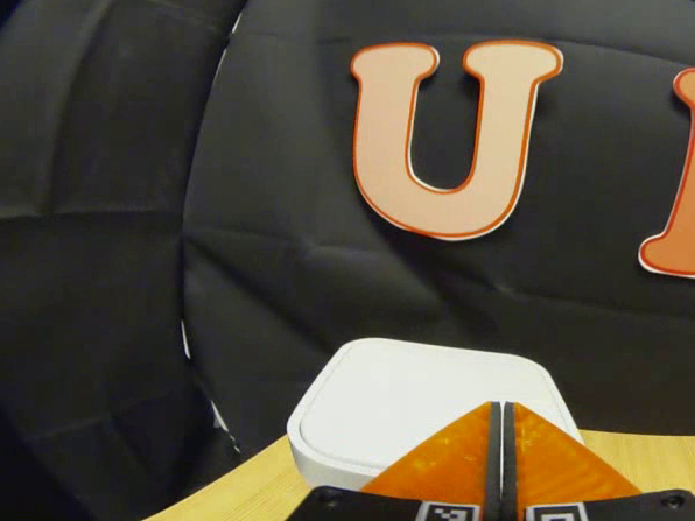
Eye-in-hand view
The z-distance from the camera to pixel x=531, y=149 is 0.43 m.
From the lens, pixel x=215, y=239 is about 0.70 m away.
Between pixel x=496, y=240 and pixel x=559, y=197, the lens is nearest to pixel x=559, y=197.
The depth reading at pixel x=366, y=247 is 0.62 m.
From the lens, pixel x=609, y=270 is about 0.41 m away.
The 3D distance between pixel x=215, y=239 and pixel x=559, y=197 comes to 0.61 m.
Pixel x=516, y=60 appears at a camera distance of 0.41 m.
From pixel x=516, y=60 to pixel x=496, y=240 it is 0.30 m.
